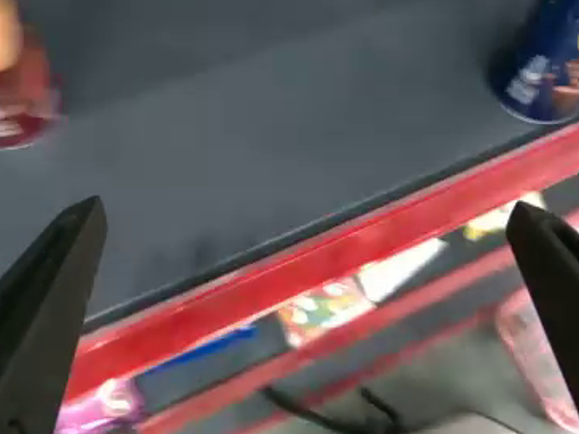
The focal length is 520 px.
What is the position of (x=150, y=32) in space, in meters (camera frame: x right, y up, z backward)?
(-0.098, 0.129, -0.368)

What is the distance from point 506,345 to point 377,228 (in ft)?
3.076

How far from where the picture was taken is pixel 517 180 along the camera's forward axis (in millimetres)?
351

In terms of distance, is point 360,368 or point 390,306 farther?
point 360,368

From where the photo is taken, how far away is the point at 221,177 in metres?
0.321

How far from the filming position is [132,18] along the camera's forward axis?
373mm

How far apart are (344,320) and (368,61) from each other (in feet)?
1.360

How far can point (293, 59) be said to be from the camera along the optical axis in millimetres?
361

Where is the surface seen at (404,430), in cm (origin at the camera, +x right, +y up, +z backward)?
(24.5, -45.6, -109.1)

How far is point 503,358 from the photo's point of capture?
1167 mm

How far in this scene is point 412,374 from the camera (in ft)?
3.727

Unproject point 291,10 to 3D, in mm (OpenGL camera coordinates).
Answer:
(1, 147, -380)

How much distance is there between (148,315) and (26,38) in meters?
0.168

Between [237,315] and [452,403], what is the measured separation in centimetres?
96.3

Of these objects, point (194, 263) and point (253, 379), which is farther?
point (253, 379)

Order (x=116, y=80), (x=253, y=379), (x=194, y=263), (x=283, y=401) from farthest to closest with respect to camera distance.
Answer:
(x=283, y=401)
(x=253, y=379)
(x=116, y=80)
(x=194, y=263)

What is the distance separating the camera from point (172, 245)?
0.301 meters

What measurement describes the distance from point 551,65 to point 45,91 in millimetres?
303

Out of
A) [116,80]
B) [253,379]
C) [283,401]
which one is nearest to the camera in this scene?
[116,80]

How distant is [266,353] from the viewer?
66.8 cm

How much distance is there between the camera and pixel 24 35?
28.7 centimetres

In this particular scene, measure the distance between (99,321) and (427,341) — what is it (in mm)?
923

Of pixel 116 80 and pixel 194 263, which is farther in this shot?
pixel 116 80
